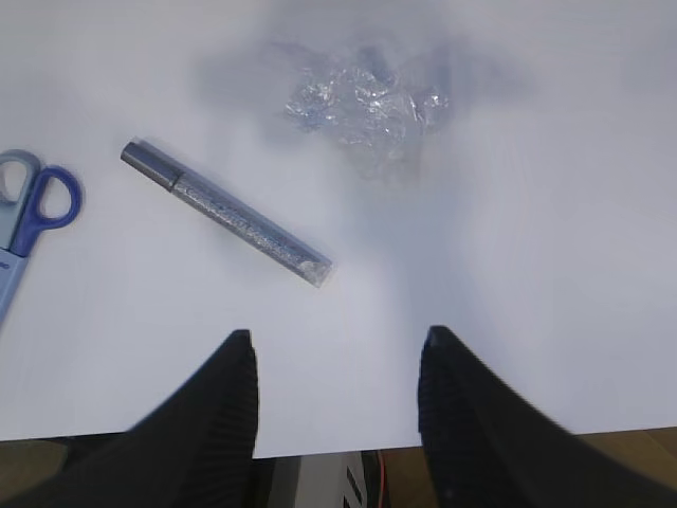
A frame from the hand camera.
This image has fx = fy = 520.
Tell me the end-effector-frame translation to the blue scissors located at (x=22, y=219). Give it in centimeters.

17.4 cm left, 4.2 cm down, 17.9 cm forward

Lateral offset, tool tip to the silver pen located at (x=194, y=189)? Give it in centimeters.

7.5 cm left

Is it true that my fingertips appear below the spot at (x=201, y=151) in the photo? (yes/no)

yes

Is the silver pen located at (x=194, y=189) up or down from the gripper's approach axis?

down

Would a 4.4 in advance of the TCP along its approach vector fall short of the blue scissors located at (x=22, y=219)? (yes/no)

yes

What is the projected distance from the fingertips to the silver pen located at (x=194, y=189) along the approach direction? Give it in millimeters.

about 174 mm

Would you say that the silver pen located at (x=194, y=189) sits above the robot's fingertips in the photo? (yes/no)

yes

